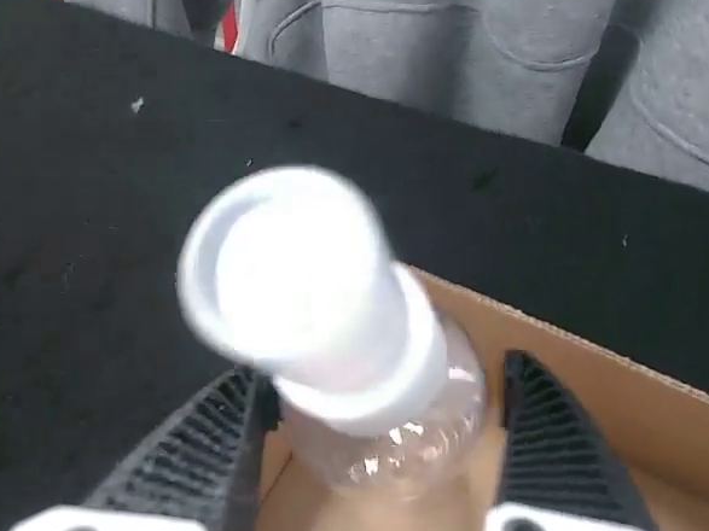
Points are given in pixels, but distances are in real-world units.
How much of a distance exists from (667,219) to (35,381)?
10.02 inches

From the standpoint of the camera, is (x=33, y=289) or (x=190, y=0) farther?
(x=190, y=0)

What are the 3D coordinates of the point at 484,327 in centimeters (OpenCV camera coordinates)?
(3.9, 1.8, 16.3)

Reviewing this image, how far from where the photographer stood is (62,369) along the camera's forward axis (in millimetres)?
199

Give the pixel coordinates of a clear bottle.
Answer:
[387,442]

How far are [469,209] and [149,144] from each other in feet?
0.490

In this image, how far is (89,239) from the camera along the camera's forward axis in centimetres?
22.7

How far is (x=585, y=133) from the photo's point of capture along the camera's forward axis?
434mm

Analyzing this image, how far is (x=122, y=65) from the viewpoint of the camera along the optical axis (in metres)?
0.283

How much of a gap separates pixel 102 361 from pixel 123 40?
0.184 m

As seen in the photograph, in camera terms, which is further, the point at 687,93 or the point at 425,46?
the point at 425,46

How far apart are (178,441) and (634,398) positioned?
0.128 meters

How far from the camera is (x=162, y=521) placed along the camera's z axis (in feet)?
0.247

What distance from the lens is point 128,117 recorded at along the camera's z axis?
0.264 meters

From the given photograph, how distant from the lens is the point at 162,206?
235 millimetres

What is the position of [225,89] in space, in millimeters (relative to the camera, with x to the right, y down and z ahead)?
(-64, -87, 272)

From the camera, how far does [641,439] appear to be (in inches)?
6.67

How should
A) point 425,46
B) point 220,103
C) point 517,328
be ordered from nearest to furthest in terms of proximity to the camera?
point 517,328, point 220,103, point 425,46
